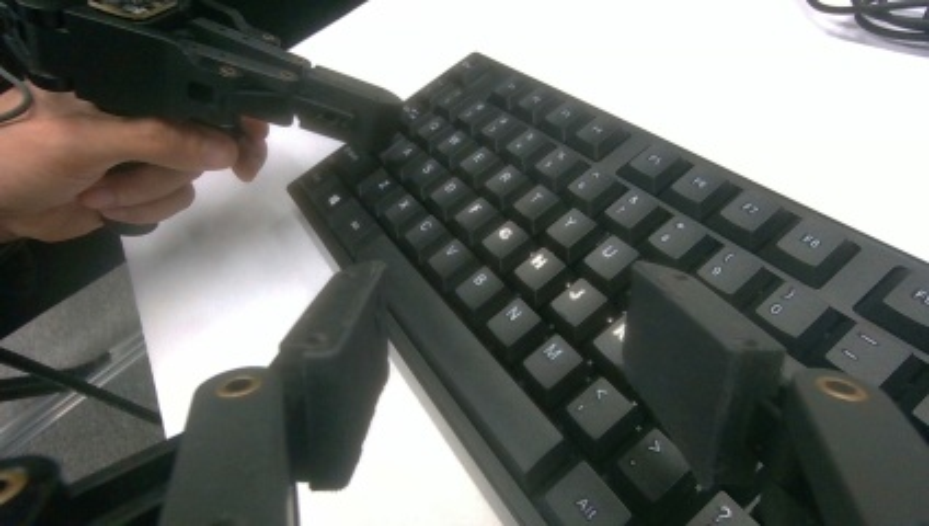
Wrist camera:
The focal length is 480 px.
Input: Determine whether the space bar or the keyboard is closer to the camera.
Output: That would be the space bar.
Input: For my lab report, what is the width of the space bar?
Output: Approximately 17 millimetres.
